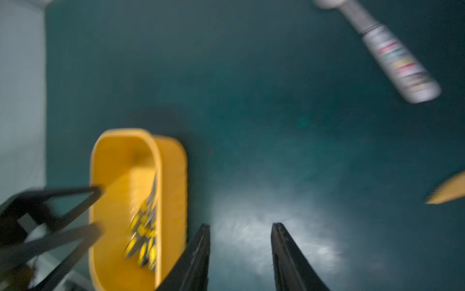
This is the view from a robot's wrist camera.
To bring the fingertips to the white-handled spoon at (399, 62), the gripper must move 170mm right, 83mm up and 122mm forward.
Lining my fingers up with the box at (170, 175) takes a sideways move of 91mm left.
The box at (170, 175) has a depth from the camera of 236mm.
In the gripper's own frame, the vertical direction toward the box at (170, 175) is down.
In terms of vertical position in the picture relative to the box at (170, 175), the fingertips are further down.
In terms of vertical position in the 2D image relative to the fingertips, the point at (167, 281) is further down.
